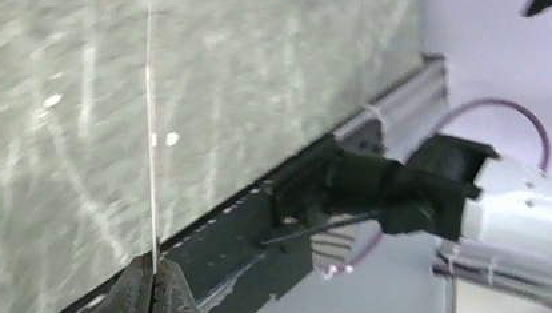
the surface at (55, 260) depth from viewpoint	36 cm
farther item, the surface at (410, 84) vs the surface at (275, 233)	The surface at (410, 84)
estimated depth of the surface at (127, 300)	10 cm
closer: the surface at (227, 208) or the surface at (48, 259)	The surface at (48, 259)
